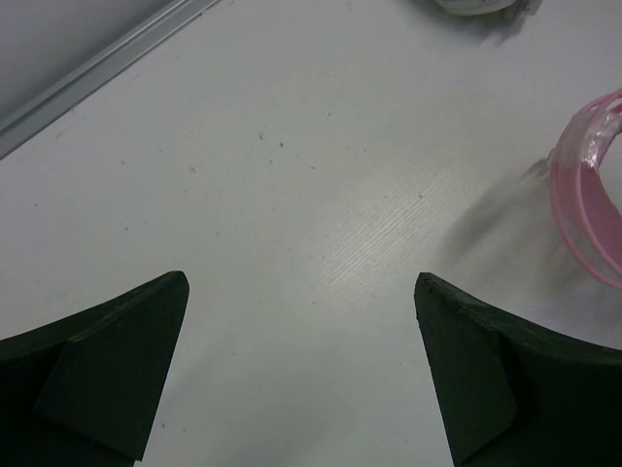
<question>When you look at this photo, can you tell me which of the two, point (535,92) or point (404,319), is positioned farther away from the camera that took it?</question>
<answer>point (535,92)</answer>
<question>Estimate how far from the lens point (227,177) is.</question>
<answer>17.1 in</answer>
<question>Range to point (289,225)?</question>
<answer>16.6 in</answer>
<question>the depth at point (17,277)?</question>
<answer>15.7 in</answer>
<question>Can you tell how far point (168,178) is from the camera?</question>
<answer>17.0 in</answer>
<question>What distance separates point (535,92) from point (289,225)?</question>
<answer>13.7 in</answer>
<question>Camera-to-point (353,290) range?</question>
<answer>16.0 in</answer>
